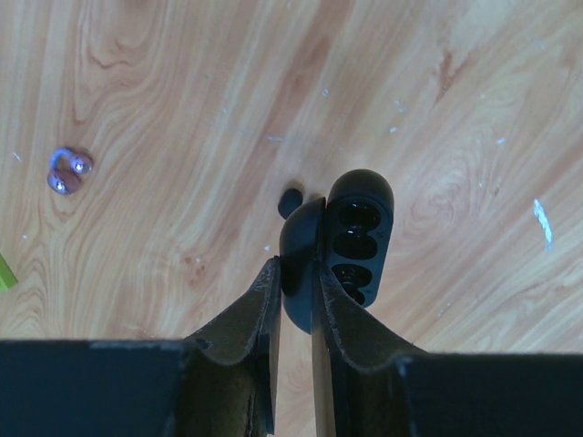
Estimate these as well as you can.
Q: At what distance from the camera does the spot at (486,67) appear? I need it in centimetres.
A: 18.4 cm.
Q: So how far away from us is the spot at (555,253) in this picture? I need it in centimetres.
A: 21.8 cm.
Q: Tell which is farther away: the spot at (390,315) or the spot at (524,203).
A: The spot at (390,315).
Q: Estimate the camera's range to the spot at (461,204). I need it in centimetres.
A: 21.7 cm.
Q: what depth is the spot at (386,114) at
I need it in centimetres.
A: 20.3 cm.
